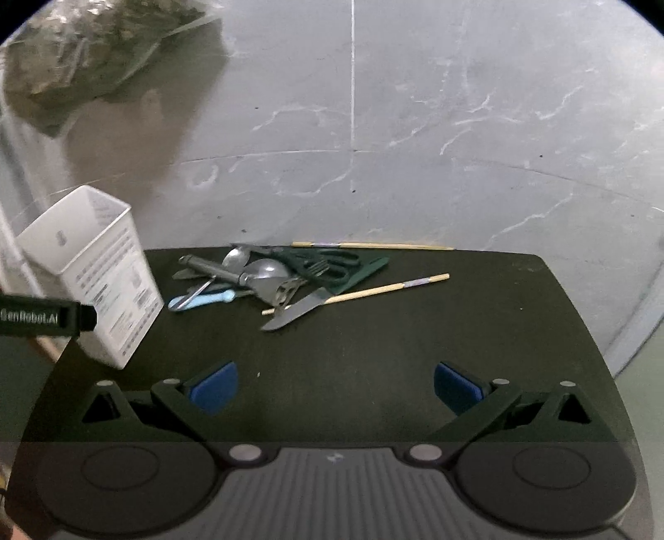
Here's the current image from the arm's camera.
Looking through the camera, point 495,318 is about 13.2 in away.
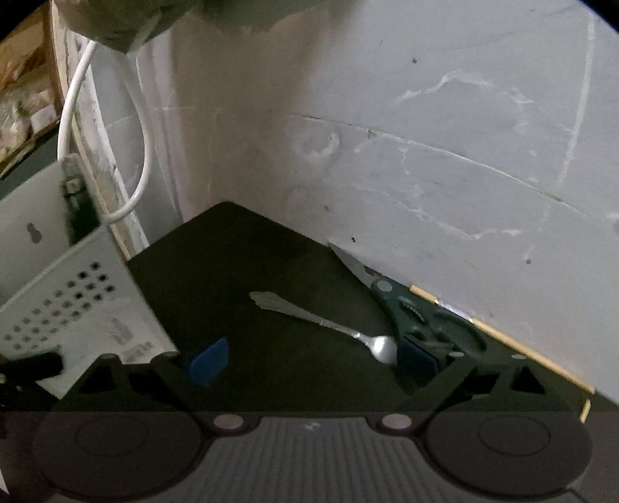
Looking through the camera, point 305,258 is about 12.1 in away.
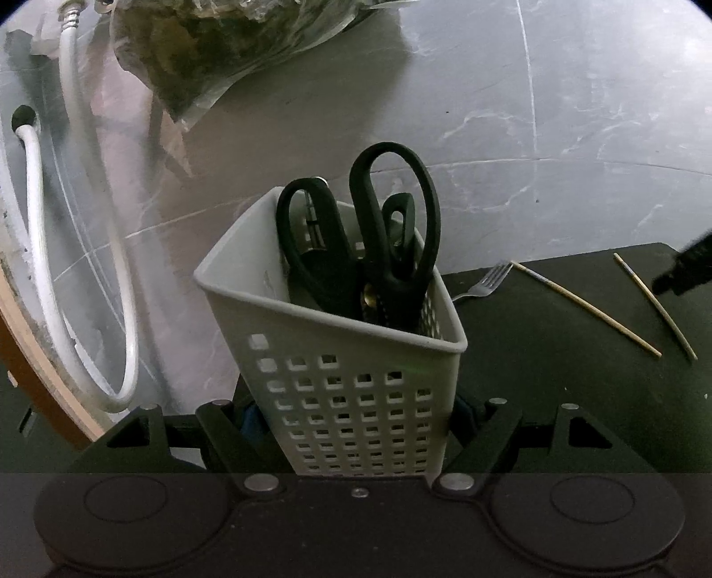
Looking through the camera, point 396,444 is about 4.7 in away.
